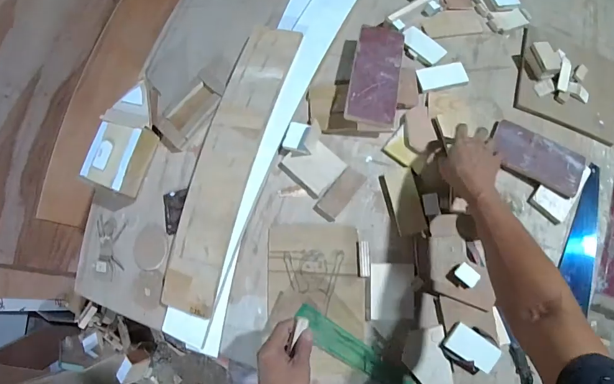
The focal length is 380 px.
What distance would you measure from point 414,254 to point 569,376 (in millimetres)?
428

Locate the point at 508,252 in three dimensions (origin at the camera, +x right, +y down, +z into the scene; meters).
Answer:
(0.229, 0.063, 0.390)

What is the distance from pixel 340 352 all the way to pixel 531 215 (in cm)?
45.4

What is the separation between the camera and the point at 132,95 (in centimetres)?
75.0

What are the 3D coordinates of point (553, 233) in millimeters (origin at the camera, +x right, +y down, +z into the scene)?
(473, 62, 630)

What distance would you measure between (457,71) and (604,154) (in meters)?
0.368

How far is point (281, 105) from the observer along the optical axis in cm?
75.5

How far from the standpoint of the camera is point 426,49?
723 mm

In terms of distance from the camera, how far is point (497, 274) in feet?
1.322

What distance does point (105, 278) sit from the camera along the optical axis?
783 mm

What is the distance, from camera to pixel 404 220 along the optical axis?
26.70 inches

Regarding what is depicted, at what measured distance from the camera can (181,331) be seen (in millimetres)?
697

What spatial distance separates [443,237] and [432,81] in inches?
12.48

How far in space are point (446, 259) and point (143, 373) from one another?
138.0cm

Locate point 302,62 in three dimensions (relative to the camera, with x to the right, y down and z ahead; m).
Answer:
(-0.017, -0.272, 0.768)

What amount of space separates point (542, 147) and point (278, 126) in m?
0.515

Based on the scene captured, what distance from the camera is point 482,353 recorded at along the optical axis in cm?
58.2

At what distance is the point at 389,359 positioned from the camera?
25.28 inches
